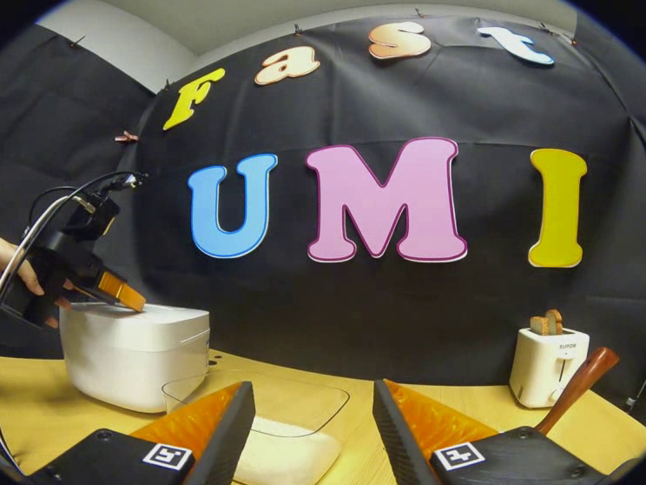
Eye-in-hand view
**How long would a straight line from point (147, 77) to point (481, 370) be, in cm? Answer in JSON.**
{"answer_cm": 188.0}

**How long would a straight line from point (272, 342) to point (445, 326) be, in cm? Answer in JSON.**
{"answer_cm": 44.7}

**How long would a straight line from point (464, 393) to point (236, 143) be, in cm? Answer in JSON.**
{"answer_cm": 94.8}

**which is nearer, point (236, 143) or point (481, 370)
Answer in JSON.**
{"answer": "point (481, 370)"}

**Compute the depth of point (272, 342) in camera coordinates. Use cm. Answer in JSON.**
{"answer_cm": 69.6}

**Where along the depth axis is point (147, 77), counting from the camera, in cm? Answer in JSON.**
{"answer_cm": 98.0}

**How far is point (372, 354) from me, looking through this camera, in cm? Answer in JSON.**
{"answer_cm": 60.8}

